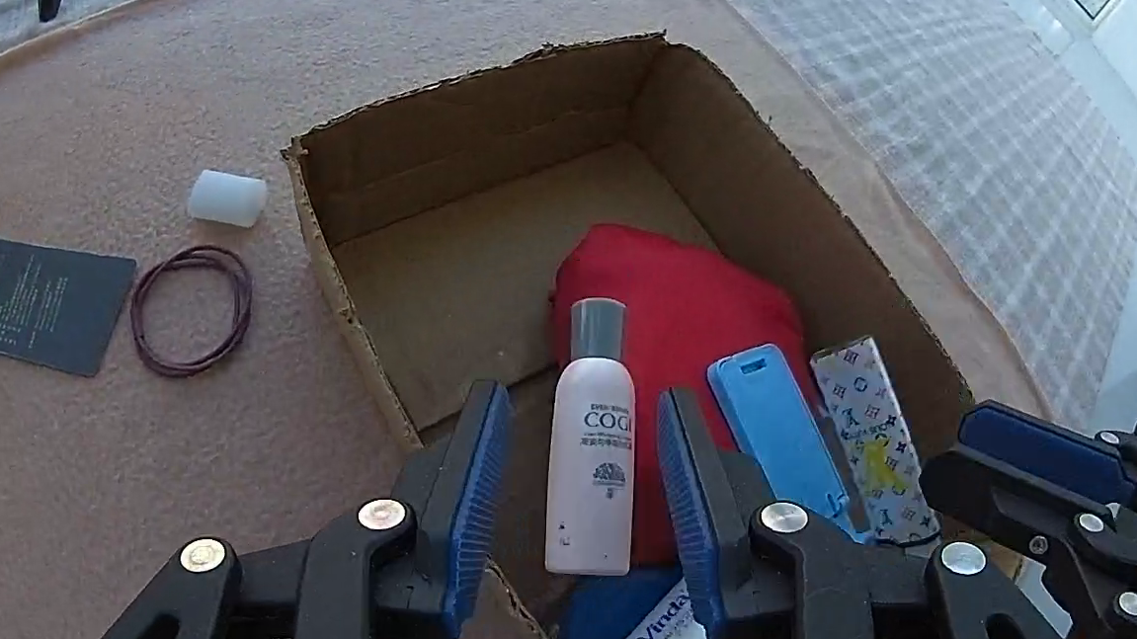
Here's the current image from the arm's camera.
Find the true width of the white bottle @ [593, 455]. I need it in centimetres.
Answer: 1.7 centimetres.
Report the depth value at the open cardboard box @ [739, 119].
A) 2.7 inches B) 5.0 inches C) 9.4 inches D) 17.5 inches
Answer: C
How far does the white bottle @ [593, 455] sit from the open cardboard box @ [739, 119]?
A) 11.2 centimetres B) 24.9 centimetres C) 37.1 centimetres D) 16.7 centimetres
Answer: D
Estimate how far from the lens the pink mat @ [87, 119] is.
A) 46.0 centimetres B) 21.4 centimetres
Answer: B
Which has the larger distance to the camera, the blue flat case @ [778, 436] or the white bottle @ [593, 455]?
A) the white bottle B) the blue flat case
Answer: B
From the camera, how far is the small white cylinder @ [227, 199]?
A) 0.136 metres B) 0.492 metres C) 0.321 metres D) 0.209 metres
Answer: D
